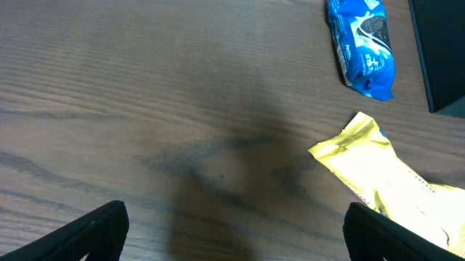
Q1. Suppose a toy car drives from the yellow packet at (420,204) straight to the photo's left side. Does it have to cross the middle of the photo?
A1. yes

Q2. Is the yellow packet at (420,204) lost if only the left half of the frame is kept?
A2. yes

Q3. Which side edge, left or right, could the blue Oreo pack at (356,15) reach only after the longer sideways trip?
A3. left

